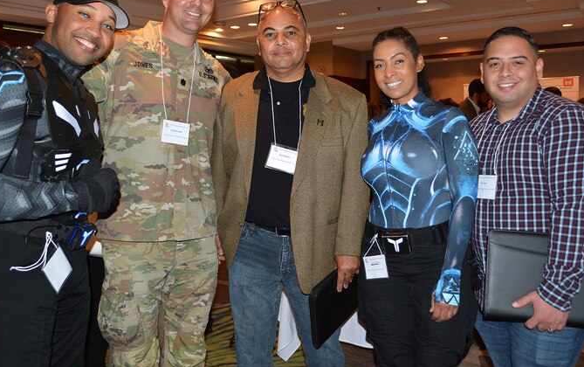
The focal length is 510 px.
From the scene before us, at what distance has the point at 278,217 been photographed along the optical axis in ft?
7.29

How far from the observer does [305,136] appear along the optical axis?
2.22 metres

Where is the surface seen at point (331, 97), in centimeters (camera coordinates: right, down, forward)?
(17, -38, 229)

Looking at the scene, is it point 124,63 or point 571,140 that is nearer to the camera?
point 571,140

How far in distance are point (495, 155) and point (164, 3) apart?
1.61 meters

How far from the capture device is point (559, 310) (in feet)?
5.83

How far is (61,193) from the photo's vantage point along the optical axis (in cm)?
159

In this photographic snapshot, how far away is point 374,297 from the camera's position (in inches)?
82.3

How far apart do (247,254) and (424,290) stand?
0.76m

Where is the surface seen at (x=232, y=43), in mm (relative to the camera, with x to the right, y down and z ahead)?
(-1568, -3698, 13435)

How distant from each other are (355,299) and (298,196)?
0.59 m

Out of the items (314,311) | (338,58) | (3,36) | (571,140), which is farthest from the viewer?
(338,58)

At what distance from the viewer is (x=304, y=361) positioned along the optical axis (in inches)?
138

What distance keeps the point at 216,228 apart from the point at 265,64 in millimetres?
788

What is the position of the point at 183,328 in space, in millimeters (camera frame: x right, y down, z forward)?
(-491, 655, 2329)

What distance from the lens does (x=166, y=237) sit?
2.19 m

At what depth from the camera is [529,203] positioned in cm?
186

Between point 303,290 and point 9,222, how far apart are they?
46.4 inches

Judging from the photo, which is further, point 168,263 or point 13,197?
point 168,263

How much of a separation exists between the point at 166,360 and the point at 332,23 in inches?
395

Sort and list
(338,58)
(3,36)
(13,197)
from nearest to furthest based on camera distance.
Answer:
(13,197)
(3,36)
(338,58)

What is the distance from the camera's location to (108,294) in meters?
2.14

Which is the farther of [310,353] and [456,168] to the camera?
[310,353]
